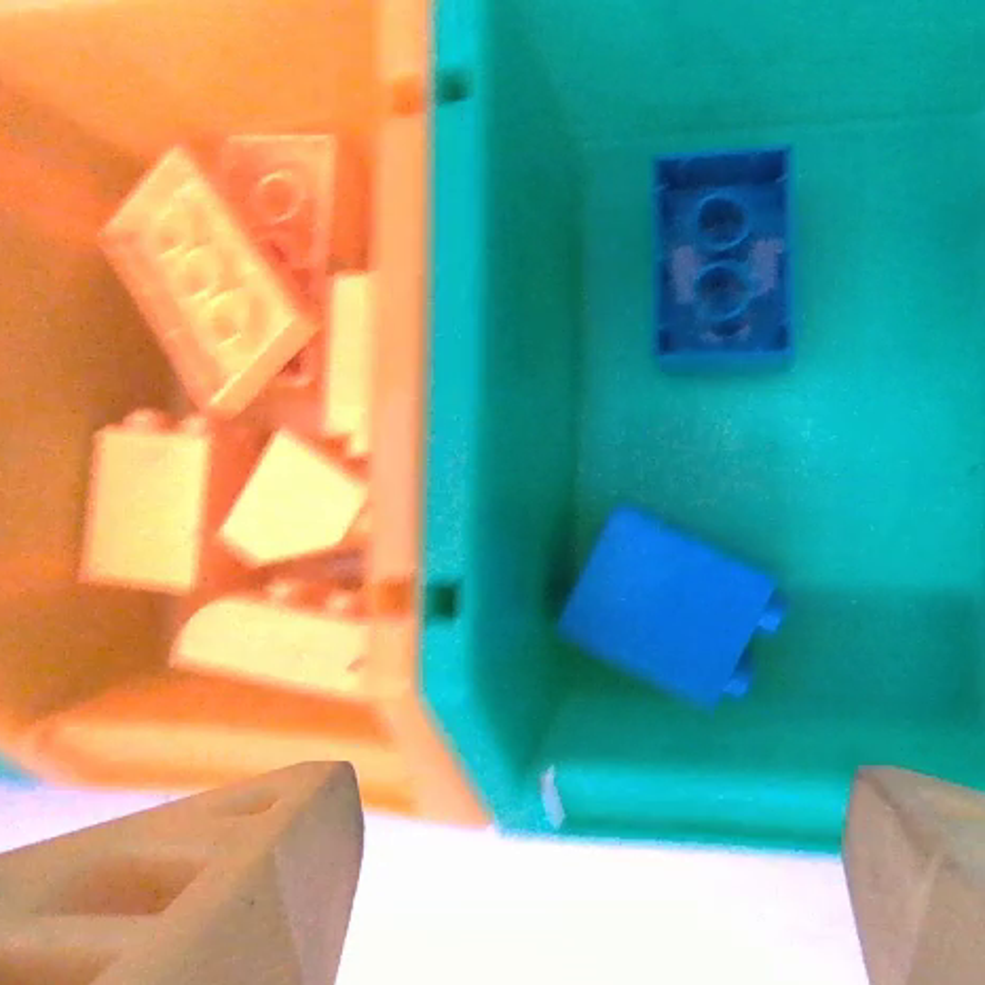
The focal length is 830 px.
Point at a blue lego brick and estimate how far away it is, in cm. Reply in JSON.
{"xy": [664, 607], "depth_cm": 17.8}
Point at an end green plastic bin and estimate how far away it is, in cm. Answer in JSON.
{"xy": [964, 485], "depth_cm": 19.6}
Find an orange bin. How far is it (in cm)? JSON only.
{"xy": [53, 104], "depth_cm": 19.4}
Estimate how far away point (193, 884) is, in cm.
6.5
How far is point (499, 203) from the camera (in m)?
0.150
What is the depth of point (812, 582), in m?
0.203
